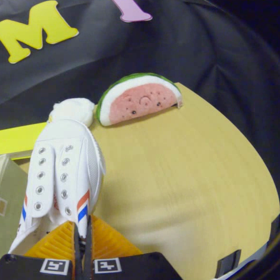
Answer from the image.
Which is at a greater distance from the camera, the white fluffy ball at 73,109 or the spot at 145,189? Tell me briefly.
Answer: The more distant is the white fluffy ball at 73,109.
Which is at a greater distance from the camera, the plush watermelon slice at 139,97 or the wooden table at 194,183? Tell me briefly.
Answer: The more distant is the plush watermelon slice.
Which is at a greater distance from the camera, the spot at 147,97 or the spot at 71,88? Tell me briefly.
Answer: The more distant is the spot at 71,88.
